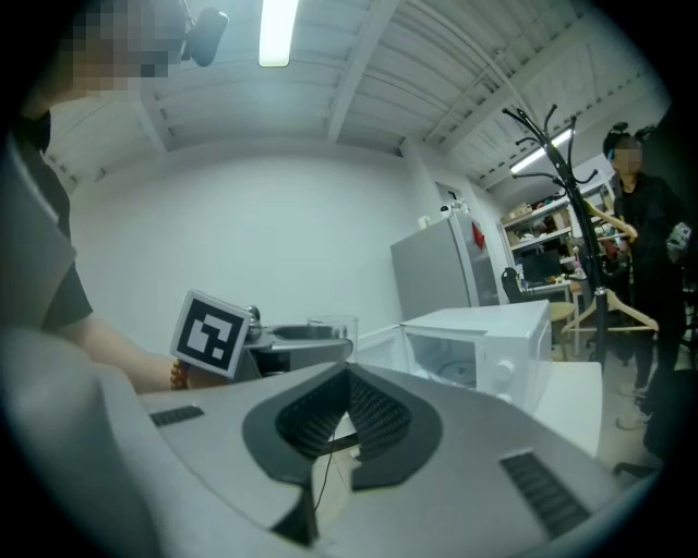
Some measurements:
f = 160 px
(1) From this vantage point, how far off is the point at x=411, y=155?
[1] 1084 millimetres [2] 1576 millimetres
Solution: [2] 1576 millimetres
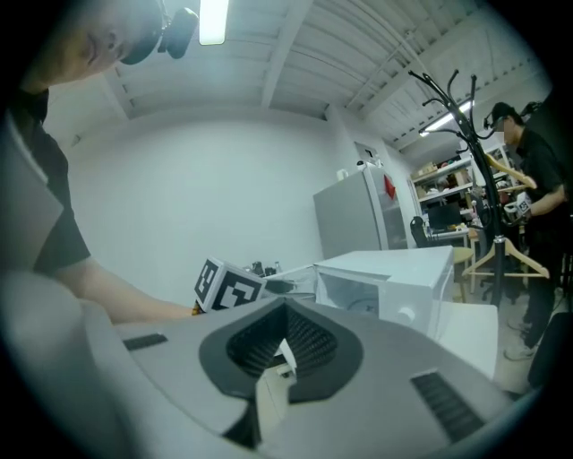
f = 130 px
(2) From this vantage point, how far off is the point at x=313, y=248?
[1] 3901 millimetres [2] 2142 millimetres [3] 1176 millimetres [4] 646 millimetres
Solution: [3] 1176 millimetres
